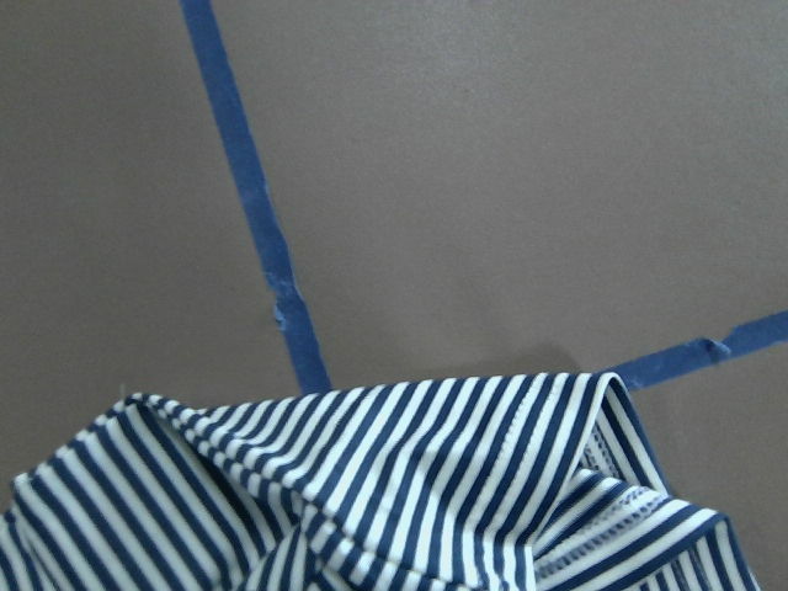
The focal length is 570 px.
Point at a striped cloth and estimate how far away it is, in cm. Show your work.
Pixel: (521, 480)
Edge pixels: (15, 486), (665, 481)
Apparent size = √((665 - 15)² + (486 - 481)²) = 650 px
Actual size ≈ 19.6 cm
Depth = focal length × actual size / apparent size = 570 × 19.6 / 650 = 17.2 cm
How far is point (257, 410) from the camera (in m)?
0.178
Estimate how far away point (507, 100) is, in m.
0.192
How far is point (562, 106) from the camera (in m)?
0.193
